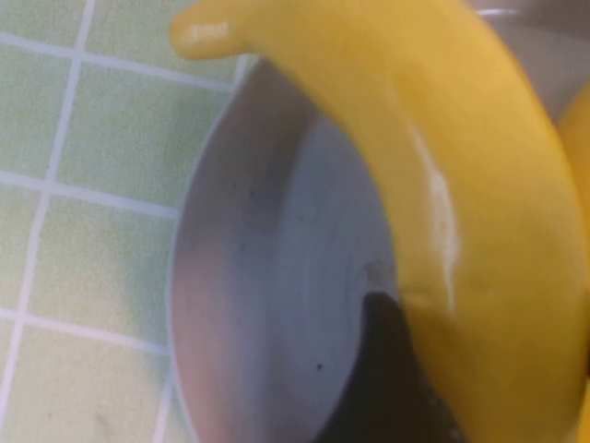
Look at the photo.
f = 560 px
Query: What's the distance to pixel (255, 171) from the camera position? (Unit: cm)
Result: 18.7 cm
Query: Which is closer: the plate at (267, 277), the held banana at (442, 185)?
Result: the held banana
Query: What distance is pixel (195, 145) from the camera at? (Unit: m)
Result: 0.195 m
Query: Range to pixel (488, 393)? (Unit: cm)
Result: 9.9 cm
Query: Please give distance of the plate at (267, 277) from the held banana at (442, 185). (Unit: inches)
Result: 3.8 in
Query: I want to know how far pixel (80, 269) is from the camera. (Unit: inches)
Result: 7.6 in
